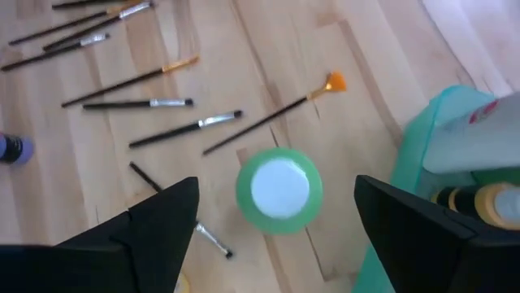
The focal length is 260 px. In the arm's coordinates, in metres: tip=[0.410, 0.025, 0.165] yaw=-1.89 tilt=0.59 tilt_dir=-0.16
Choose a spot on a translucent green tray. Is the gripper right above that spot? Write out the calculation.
Translucent green tray: pixel (459, 100)
Where the gripper would land: (288, 198)
Offset right in the image ≈ 0.150 m
Offset up in the image ≈ 0.080 m
Image right, in the arm's axes = (cos(yaw), sin(yaw)) = (cos(-1.89), sin(-1.89)) = (-0.314, -0.949)
Image up, in the arm's axes = (-sin(yaw), cos(yaw)) = (0.949, -0.314)
Move = offset right · image right + offset up · image up = 0.150 · (-0.314, -0.949) + 0.080 · (0.949, -0.314) = (0.029, -0.167) m
New position = tip + move = (0.410, 0.025) + (0.029, -0.167) = (0.439, -0.142) m
Length of the move = √(0.029² + (-0.167)²) = 0.169 m
Lined up (within 0.02 m)? 0.169 ≥ 0.02, so no
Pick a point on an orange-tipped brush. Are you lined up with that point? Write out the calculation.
Orange-tipped brush: pixel (335, 85)
Where the gripper would land: (288, 198)
Offset right in the image ≈ 0.056 m
Offset up in the image ≈ 0.126 m
Image right, in the arm's axes = (cos(yaw), sin(yaw)) = (cos(-1.89), sin(-1.89)) = (-0.314, -0.949)
Image up, in the arm's axes = (-sin(yaw), cos(yaw)) = (0.949, -0.314)
Move = offset right · image right + offset up · image up = 0.056 · (-0.314, -0.949) + 0.126 · (0.949, -0.314) = (0.102, -0.093) m
New position = tip + move = (0.410, 0.025) + (0.102, -0.093) = (0.512, -0.068) m
Length of the move = √(0.102² + (-0.093)²) = 0.138 m
Lined up (within 0.02 m)? 0.138 ≥ 0.02, so no
